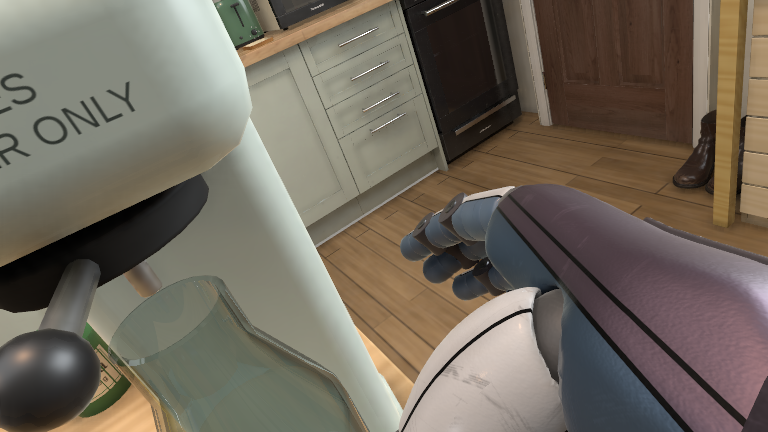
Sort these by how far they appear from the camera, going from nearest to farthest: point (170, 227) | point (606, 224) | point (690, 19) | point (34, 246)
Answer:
point (606, 224) < point (34, 246) < point (170, 227) < point (690, 19)

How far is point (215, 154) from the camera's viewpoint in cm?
11.2

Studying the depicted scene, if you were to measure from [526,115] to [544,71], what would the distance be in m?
0.384

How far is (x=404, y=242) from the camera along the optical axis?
183 millimetres

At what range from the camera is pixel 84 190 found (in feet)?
0.325

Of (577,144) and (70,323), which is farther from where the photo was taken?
(577,144)

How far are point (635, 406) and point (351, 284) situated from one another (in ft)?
6.037

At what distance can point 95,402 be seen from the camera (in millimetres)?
519

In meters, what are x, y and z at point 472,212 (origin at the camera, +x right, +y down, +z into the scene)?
(0.026, -0.001, 0.136)

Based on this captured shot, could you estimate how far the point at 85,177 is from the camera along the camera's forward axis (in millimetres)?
98

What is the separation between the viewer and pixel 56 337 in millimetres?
82

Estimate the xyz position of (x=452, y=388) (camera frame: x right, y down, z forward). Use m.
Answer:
(0.011, 0.029, 0.077)

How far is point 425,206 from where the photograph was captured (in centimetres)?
218.9

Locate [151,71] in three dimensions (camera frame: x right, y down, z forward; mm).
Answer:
(-47, -29, 94)

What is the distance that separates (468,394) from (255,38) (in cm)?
209.9

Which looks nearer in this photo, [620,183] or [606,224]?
[606,224]

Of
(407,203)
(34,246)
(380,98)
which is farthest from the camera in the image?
(407,203)

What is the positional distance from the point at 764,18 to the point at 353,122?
1.410 m

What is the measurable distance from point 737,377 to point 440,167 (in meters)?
2.420

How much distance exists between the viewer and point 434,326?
152.7cm

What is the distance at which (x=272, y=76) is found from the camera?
181.8cm

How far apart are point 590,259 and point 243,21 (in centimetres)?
209.2

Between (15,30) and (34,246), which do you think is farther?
(34,246)
